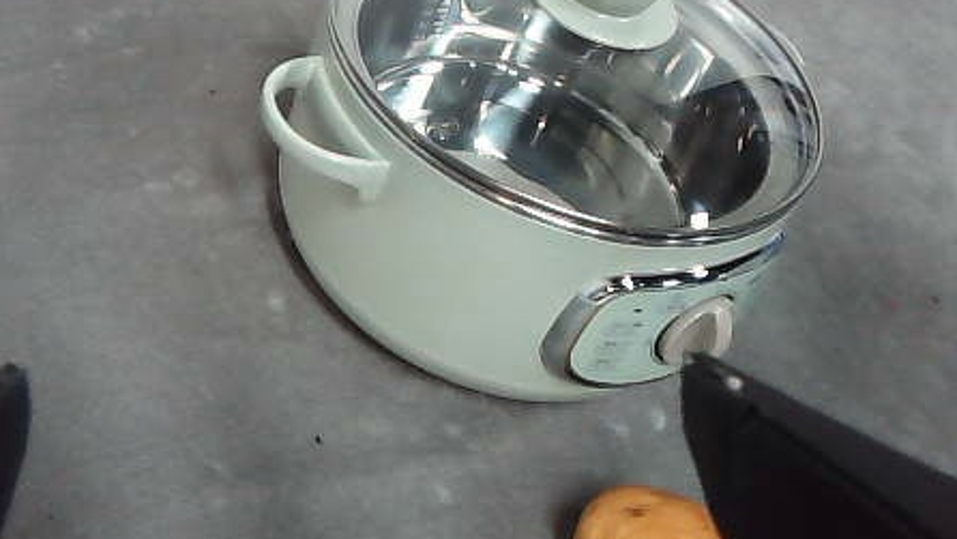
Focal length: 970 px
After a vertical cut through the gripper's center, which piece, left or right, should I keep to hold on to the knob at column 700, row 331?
right
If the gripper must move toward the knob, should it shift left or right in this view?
right
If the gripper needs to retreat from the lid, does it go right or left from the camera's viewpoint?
left
